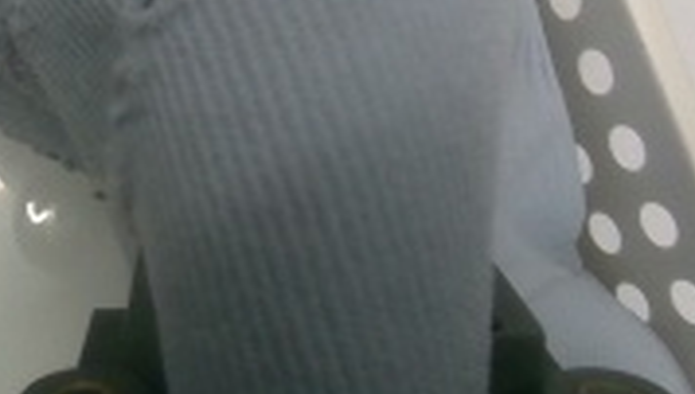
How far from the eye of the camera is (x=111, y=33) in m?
0.070

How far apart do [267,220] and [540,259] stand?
3.93 inches

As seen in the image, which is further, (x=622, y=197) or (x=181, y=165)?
(x=622, y=197)

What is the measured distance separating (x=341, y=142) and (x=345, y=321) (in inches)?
0.56

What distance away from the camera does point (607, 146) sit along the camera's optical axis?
6.42 inches

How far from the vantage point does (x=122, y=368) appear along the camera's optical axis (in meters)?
0.081

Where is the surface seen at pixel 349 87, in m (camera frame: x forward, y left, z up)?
(0.068, 0.000, 0.009)

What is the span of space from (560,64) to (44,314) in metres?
0.129

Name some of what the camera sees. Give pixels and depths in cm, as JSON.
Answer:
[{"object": "blue-grey knitted garment", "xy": [318, 232], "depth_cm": 6.7}]

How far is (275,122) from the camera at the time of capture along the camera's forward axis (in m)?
0.067

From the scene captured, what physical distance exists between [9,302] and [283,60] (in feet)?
0.508

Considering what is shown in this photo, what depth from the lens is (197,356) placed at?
0.070 meters

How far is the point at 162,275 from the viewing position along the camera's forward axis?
0.230ft

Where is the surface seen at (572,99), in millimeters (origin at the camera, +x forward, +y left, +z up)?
(169, -41, 18)

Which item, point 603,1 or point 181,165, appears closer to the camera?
point 181,165

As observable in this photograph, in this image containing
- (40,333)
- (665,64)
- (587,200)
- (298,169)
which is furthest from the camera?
(40,333)

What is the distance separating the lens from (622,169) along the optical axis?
0.162m

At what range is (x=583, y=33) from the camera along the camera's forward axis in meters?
0.161
